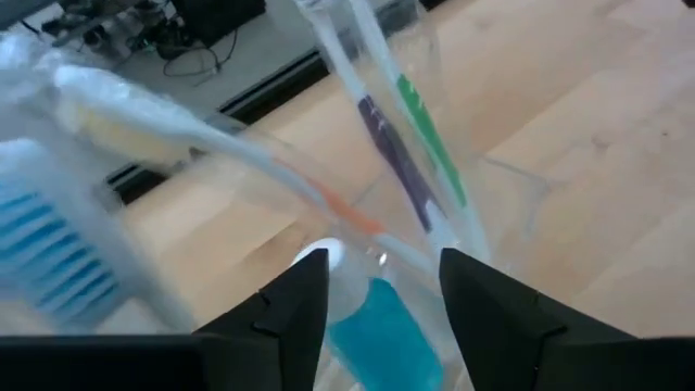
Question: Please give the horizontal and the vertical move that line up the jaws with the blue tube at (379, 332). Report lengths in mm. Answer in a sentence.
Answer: Lining the jaws up with the blue tube at (379, 332) requires a translation of 0 millimetres to the left and 28 millimetres down.

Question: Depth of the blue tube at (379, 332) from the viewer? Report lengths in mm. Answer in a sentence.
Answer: The camera is separated from the blue tube at (379, 332) by 120 millimetres.

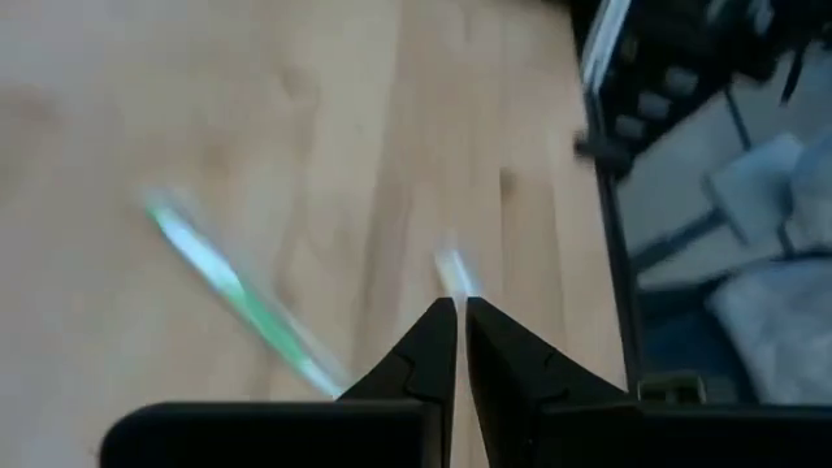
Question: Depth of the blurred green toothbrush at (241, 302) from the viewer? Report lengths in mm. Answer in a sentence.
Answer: The camera is separated from the blurred green toothbrush at (241, 302) by 226 millimetres.

